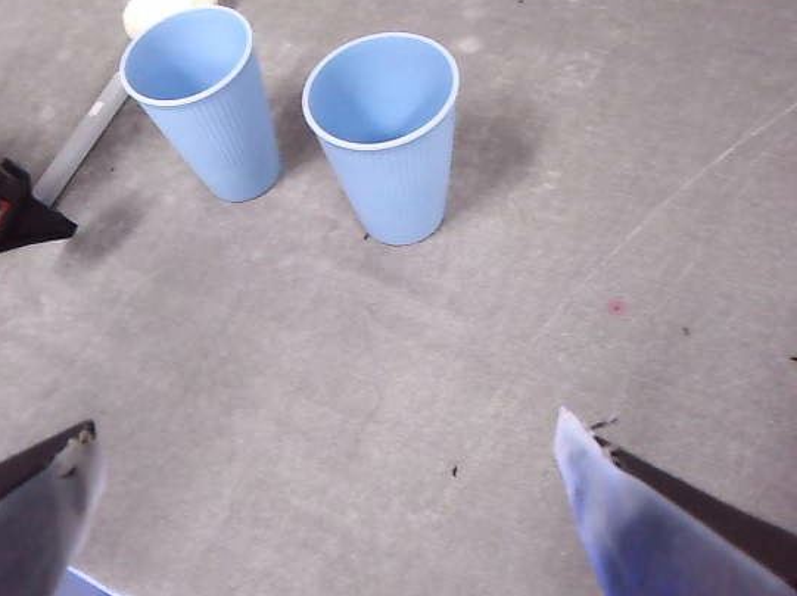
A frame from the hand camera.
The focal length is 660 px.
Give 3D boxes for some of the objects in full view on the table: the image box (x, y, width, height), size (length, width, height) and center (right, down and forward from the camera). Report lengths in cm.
light blue plastic cup: [302, 32, 158, 214], [8.0, 7.9, 10.4], [-0.5, -8.5, 39.8] cm

